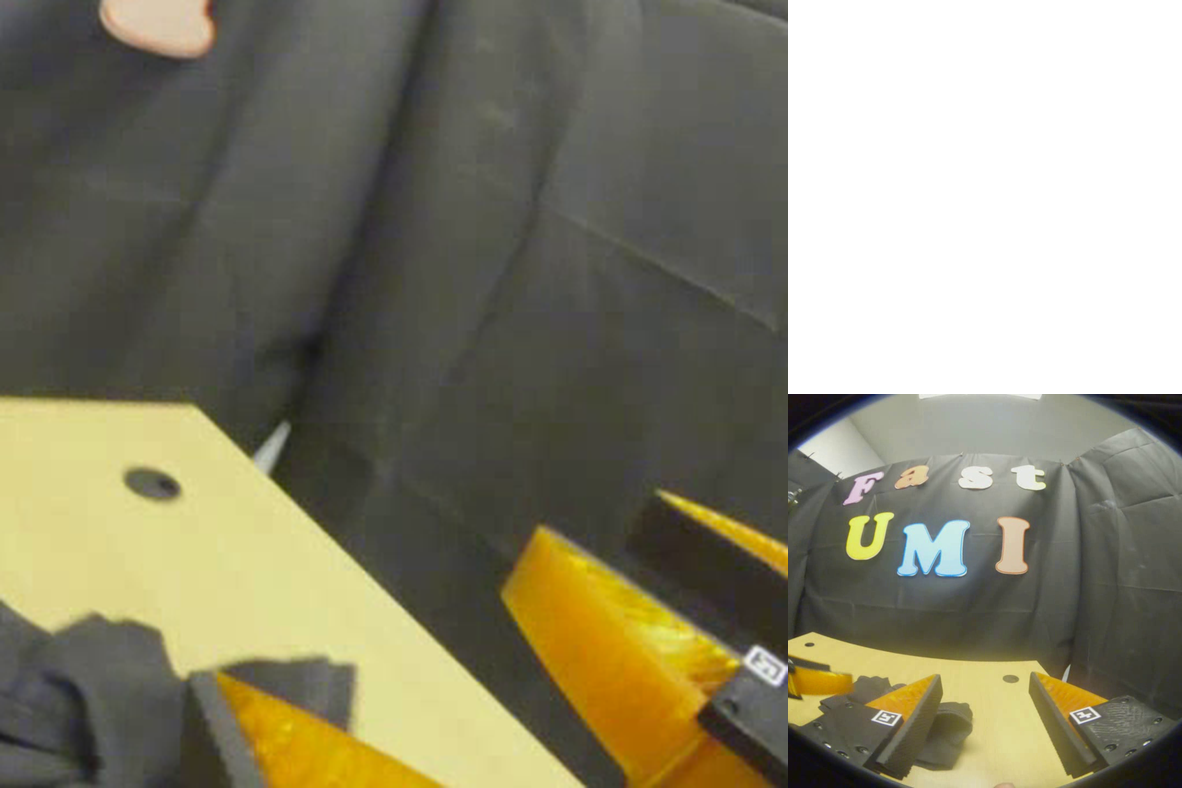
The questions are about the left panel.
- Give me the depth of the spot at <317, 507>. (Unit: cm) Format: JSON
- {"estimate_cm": 89}
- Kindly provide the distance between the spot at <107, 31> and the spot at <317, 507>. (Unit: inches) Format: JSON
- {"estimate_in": 25}
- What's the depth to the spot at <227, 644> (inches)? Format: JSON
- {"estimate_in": 17}
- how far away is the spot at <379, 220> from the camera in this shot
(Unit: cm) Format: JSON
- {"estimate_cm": 89}
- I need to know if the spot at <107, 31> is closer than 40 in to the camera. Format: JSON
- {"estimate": true}
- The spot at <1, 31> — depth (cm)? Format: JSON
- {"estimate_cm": 50}
